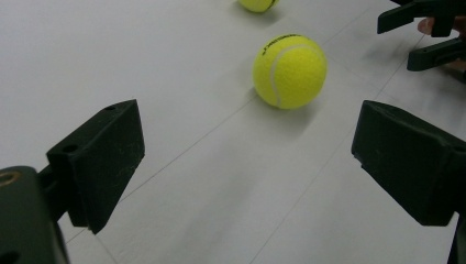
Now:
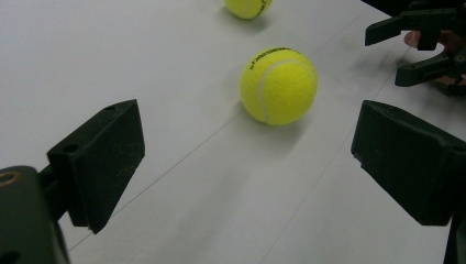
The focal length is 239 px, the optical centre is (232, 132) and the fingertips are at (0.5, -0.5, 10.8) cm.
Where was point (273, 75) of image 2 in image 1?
[284, 60]
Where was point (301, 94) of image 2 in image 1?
[311, 77]
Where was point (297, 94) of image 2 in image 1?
[307, 77]
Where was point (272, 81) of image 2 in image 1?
[283, 65]
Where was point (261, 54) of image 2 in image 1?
[272, 41]
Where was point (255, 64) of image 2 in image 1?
[267, 50]
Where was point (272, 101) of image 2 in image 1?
[283, 84]
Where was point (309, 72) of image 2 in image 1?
[318, 56]
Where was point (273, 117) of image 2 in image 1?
[284, 100]
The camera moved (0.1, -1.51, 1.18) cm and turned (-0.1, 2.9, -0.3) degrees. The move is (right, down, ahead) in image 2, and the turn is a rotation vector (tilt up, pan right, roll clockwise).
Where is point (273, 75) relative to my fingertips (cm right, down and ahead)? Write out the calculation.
Same point in image 1: (284, 60)
Lens distortion: small
Without the rotation = (284, 60) rotated by (0.1, -2.9, 0.3) degrees = (272, 60)
Disparity in y = 60 − 75 = -15 px
Pixels from centre = 60 − 132 = -72 px
Depth = (focal length × move down − pixels from centre × move ahead) / disparity = (239 × (-1.51) − (-72) × 1.18) / (-15) = (-360.89 − (-84.96)) / (-15) = -275.93 / (-15) = 18.4 cm
Right of the camera = (x − centre x) × depth / focal length = (273 − 232) × 18.4 / 239 = 3.2 cm
Down from the camera = (y − centre y) × depth / focal length = (75 − 132) × 18.4 / 239 = -4.4 cm
From the fingertips = (right, down, depth) − fingertips = (3.2, -4.4, 18.4) − (0.5, -0.5, 10.8) = (2.7, -3.9, 7.6) cm
Between the fingers? no
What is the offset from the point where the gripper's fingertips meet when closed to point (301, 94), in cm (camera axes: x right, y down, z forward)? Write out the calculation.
Same point in image 1: (311, 77)
Lens distortion: small
Without the rotation = (311, 77) rotated by (0.1, -2.9, 0.3) degrees = (298, 78)
Disparity in y = 78 − 94 = -16 px
Pixels from centre = 78 − 132 = -54 px
Depth = (focal length × move down − pixels from centre × move ahead) / disparity = (239 × (-1.51) − (-54) × 1.18) / (-16) = (-360.89 − (-63.72)) / (-16) = -297.17 / (-16) = 18.6 cm
Right of the camera = (x − centre x) × depth / focal length = (301 − 232) × 18.6 / 239 = 5.4 cm
Down from the camera = (y − centre y) × depth / focal length = (94 − 132) × 18.6 / 239 = -3.0 cm
From the fingertips = (right, down, depth) − fingertips = (5.4, -3.0, 18.6) − (0.5, -0.5, 10.8) = (4.9, -2.5, 7.8) cm
Between the fingers? no
